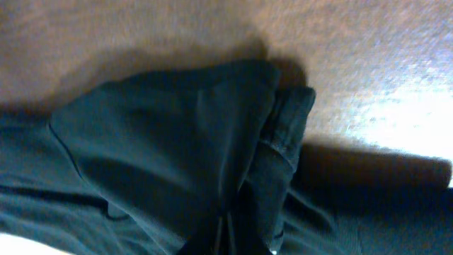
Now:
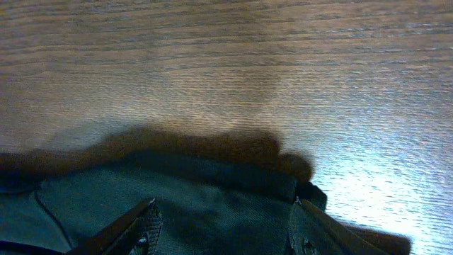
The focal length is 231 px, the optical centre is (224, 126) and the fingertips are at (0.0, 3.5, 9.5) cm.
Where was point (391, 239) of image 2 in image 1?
[424, 163]
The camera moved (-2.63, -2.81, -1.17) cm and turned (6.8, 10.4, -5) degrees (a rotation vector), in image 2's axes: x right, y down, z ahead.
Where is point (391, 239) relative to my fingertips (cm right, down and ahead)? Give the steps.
Same point in image 1: (424, 163)
Lens distortion: small
Without the rotation = (424, 163) rotated by (-6.8, -10.4, 5) degrees = (360, 199)
Shift in y = 199 − 239 = -40 px
Pixels from centre = 199 − 126 = 73 px
Depth = (focal length × move down − pixels from centre × move ahead) ÷ shift = (231 × (-2.81) − 73 × (-1.17)) ÷ (-40) = (-649.11 − (-85.41)) ÷ (-40) = -563.7 ÷ (-40) = 14.1 cm
Right of the camera ≈ 10.4 cm
Down from the camera ≈ 7.0 cm
Offset = (right, down, depth) − fingertips = (10.4, 7.0, 14.1) − (0.0, 3.5, 9.5) = (10.4, 3.5, 4.6) cm
Between the fingers? no
